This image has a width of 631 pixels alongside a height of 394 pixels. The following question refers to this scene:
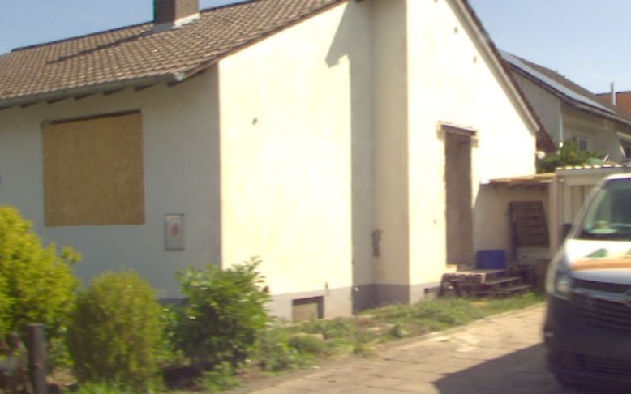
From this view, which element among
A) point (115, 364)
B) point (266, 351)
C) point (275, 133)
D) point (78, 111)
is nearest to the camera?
point (115, 364)

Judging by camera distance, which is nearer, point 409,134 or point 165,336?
point 165,336

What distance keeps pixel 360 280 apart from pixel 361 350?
5047 millimetres

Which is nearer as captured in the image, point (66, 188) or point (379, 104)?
point (66, 188)

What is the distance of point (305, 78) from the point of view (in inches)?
499

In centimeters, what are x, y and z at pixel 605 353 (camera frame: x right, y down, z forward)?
(222, 114, 584)

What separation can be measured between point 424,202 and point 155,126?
4792 millimetres

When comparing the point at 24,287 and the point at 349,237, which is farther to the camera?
the point at 349,237

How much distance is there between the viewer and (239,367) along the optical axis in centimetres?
772

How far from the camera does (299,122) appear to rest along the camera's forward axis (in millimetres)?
12539

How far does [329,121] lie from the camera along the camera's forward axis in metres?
13.1

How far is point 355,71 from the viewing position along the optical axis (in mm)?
13784

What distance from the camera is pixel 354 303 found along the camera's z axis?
13596 mm

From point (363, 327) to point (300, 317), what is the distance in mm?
1887

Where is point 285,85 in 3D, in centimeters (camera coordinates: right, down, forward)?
(-42, -161, 1227)

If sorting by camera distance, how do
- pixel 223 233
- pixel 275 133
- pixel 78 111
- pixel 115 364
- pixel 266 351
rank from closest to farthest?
pixel 115 364 < pixel 266 351 < pixel 223 233 < pixel 275 133 < pixel 78 111

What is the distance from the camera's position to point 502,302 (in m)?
12.5

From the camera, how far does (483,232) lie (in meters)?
15.9

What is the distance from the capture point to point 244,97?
37.9 feet

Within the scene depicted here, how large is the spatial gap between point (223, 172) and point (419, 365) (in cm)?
429

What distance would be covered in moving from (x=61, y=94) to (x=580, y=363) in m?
8.69

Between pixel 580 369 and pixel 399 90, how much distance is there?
27.9 feet

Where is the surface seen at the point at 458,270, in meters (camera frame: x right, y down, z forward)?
(2.76, 1.34, 15.01)
